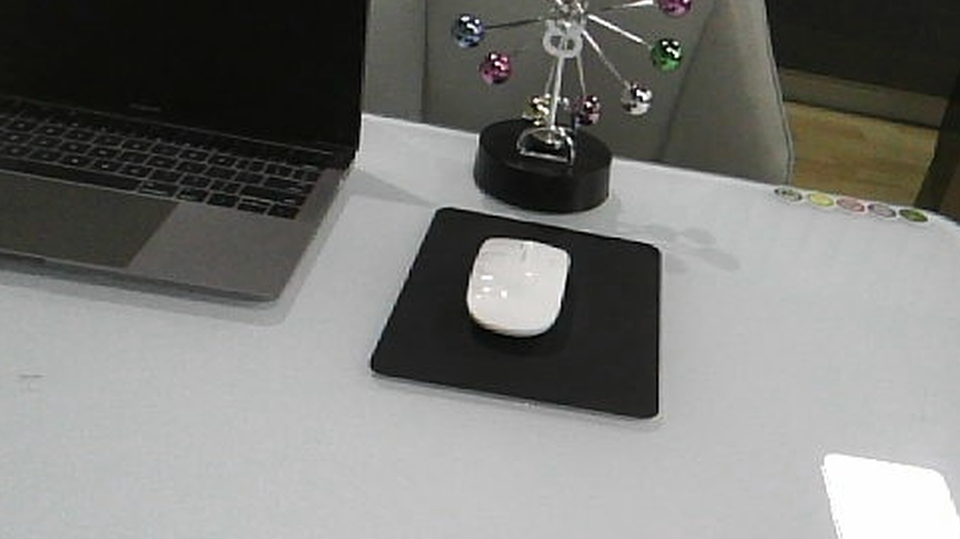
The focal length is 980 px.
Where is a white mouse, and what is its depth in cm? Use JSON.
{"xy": [515, 276], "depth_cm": 60.5}
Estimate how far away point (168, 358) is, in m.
0.521
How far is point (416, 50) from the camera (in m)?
0.940
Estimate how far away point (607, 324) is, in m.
0.624
